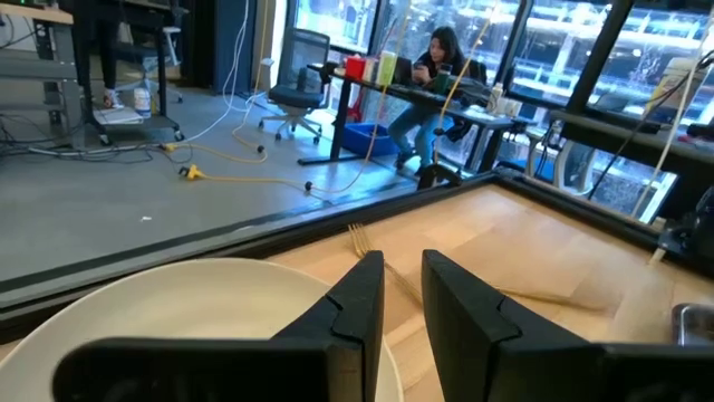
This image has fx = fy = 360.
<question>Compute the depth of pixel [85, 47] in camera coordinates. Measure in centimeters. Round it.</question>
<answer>Approx. 257 cm.</answer>
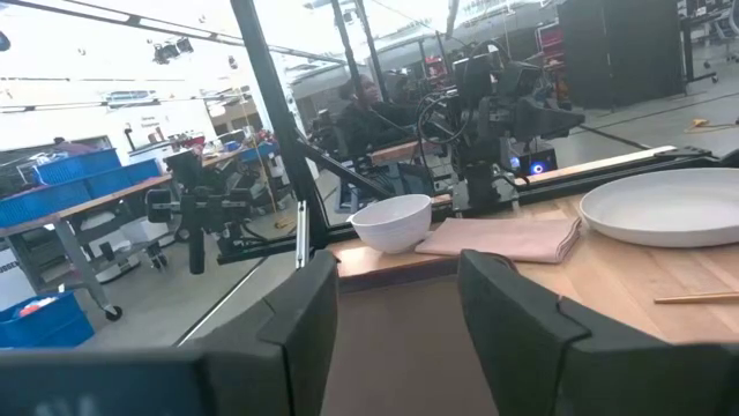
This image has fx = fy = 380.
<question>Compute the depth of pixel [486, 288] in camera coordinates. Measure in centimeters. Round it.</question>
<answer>Approx. 9 cm.</answer>
